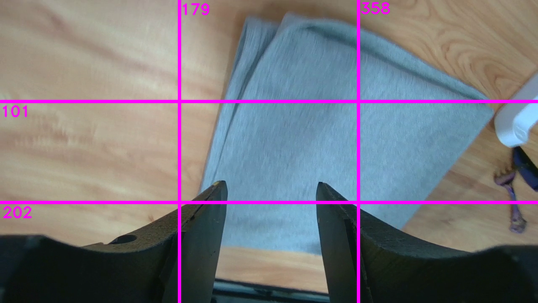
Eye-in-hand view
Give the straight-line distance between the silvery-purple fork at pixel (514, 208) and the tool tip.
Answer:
41.6 cm
